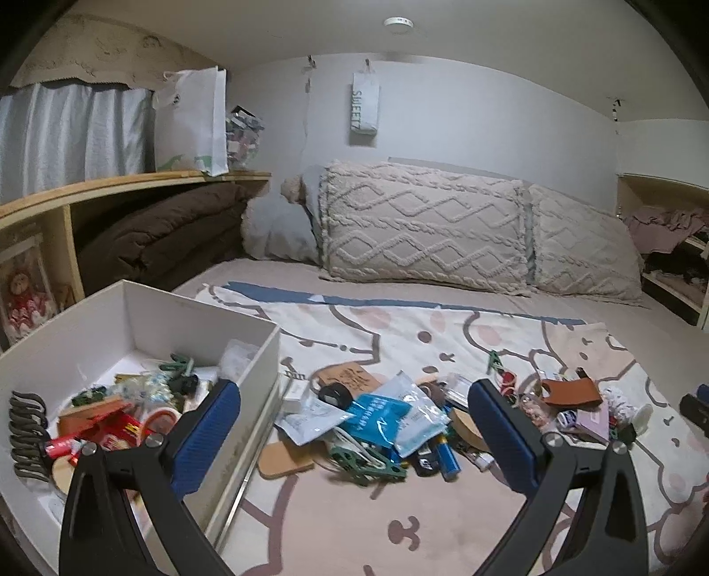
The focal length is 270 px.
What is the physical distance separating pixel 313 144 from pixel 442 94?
0.655 meters

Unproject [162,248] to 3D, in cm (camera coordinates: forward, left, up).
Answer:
(49.8, 42.7, 12.5)

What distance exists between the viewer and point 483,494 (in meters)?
0.196

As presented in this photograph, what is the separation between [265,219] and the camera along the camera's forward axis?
80.5cm

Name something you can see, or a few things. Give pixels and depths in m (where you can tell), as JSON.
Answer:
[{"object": "tape roll", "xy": [161, 419], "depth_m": 0.166}, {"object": "white box", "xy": [248, 377], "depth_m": 0.201}, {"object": "wooden shelf", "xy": [133, 182], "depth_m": 0.426}, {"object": "green clip", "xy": [363, 465], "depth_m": 0.230}, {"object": "paper bag", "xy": [190, 124], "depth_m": 0.596}, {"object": "red packet", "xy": [117, 432]}]

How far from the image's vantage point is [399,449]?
252mm

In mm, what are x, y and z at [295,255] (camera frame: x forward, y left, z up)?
(876, 185, 160)

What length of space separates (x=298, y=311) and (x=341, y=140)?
950 mm

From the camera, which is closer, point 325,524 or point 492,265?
point 325,524

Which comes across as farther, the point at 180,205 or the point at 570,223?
the point at 570,223

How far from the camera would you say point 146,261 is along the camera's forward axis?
0.448 meters

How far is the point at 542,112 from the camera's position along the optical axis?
85.2 cm

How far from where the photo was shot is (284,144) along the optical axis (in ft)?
3.662

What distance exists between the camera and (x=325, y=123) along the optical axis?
1.053 meters

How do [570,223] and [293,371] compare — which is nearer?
[293,371]

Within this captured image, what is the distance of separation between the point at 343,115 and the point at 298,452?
4.185 feet

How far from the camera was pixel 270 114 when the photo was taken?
1053mm

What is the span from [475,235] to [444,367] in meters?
0.513
